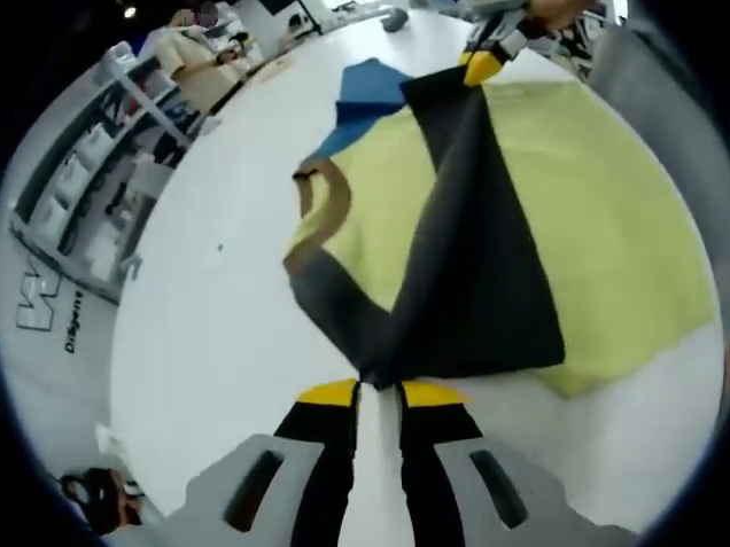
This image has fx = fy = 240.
Prompt: How far is the spot at pixel <357, 103> from where the picture was taken? Tell me briefly.
Response: About 282 mm.

Prompt: Give me the depth of the spot at pixel <277, 438>. Tell me briefly.
Response: Around 62 mm.

Prompt: Where along the depth axis is the spot at pixel <333, 228>, counting from the camera? Tell me briefly.
Response: Maybe 231 mm.

Prompt: how far between the spot at pixel <333, 228> and the spot at pixel <546, 198>
Tell me briefly.
Response: About 203 mm, straight-line.

Prompt: Please report the distance between the lens and the spot at pixel <349, 170>. Tell me briefly.
Response: The depth is 260 mm.

Prompt: I'd like to know the distance between the spot at pixel <444, 146> and the spot at pixel <357, 103>. Tell me briefly.
Response: Roughly 154 mm in a straight line.

Prompt: how far between the spot at pixel <277, 438> and the spot at pixel <417, 374>
Tell me briefly.
Response: Straight line: 109 mm.

Prompt: How far does the spot at pixel <546, 198> lie from the point of view of this shot? Tell me briefly.
Response: 166 mm, roughly.

